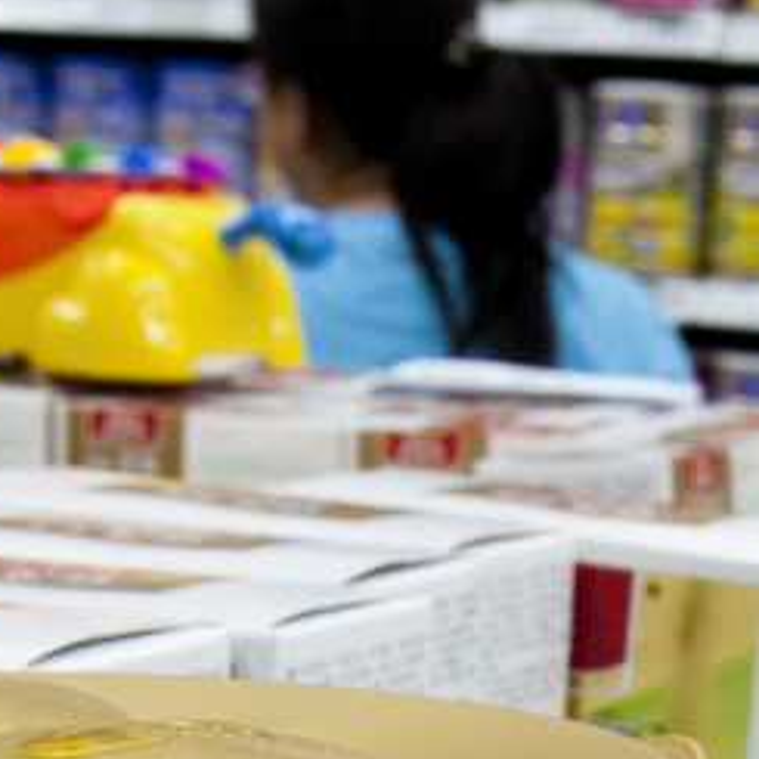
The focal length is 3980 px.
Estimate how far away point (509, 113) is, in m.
2.921
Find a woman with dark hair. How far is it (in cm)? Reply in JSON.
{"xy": [429, 168], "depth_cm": 294.2}
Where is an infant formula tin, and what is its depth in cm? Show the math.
Position in the image: (649, 175)
Endpoints: (649, 78), (649, 271)
Size in pixels = 271 - 78 = 193 px
Actual size ≈ 15.5 cm
Depth = focal length * actual size / size in pixels = 3980 * 15.5 / 193 = 319.6 cm
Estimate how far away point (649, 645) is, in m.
1.720
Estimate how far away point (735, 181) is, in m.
3.177
